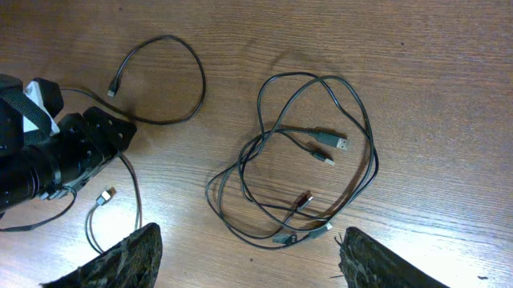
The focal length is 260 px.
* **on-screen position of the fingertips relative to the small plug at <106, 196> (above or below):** Below.
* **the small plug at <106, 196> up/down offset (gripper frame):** 7.3 inches down.
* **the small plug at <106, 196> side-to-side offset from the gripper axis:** 9.7 inches to the left.
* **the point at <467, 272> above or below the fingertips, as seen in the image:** Below.
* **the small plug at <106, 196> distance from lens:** 16.8 inches.
